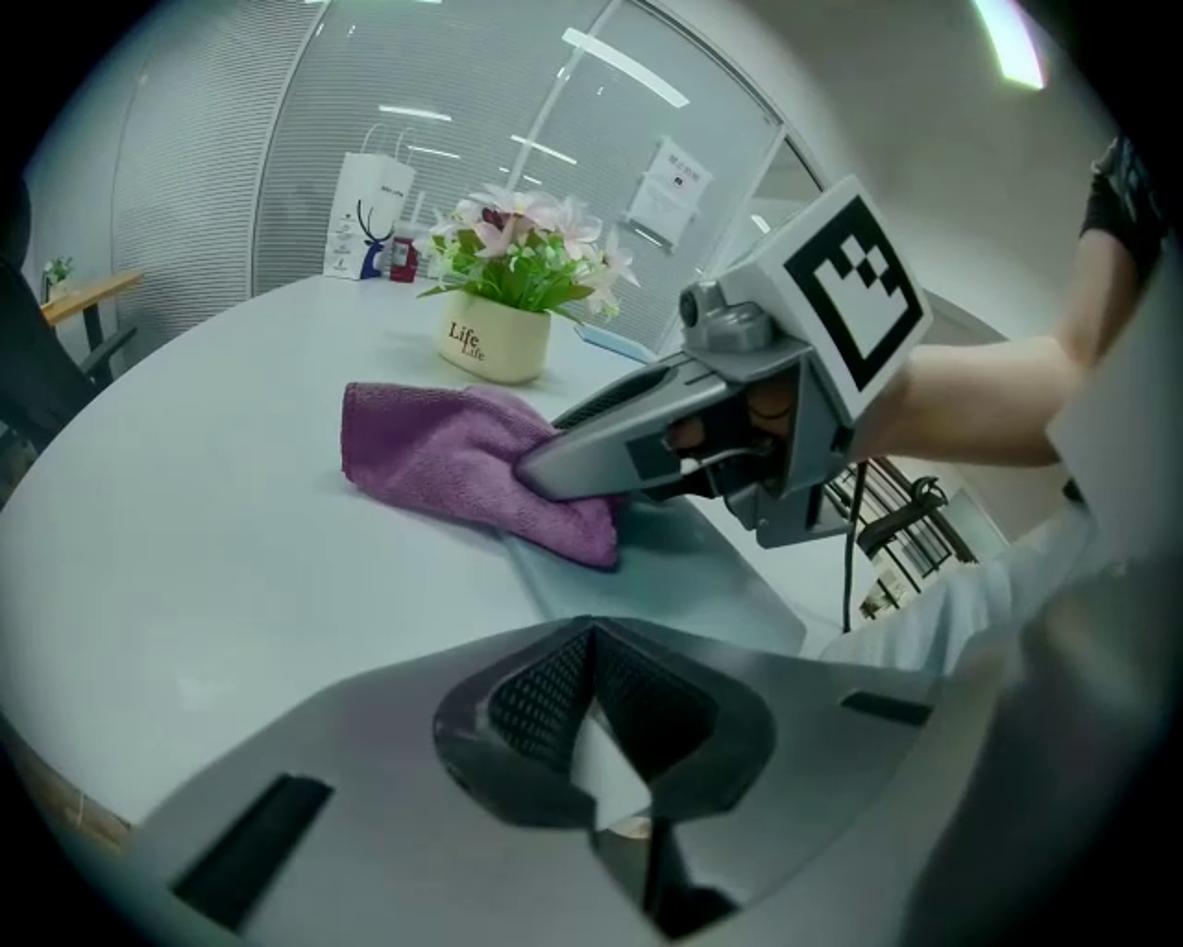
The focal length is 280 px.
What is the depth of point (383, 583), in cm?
9.7
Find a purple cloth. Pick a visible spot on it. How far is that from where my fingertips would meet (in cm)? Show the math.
Where the fingertips would meet: at (610, 604), depth ~ 11.0 cm
Purple cloth: at (440, 452), depth ~ 12.7 cm
Forward = object depth - fingertip depth = 12.7 - 11.0 = 1.7 cm
Right of the fingertips ~ -8.1 cm
Down from the fingertips ~ -6.5 cm
Straight-line distance = sqrt(forward**2 + right**2 + down**2) = sqrt(1.7**2 + (-8.1)**2 + (-6.5)**2) = 10.5 cm
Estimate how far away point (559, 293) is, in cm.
25.4
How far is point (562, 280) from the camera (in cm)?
23.8
